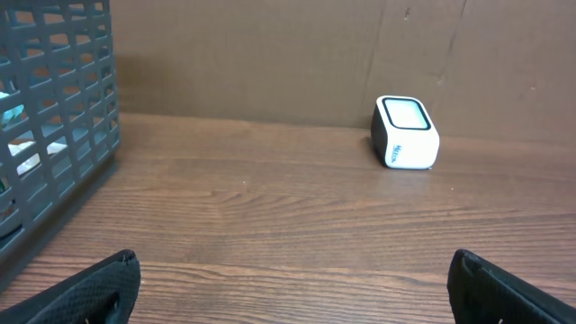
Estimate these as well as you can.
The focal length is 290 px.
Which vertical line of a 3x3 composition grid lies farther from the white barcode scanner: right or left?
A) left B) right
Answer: A)
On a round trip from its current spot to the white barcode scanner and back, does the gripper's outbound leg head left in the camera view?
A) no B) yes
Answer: A)
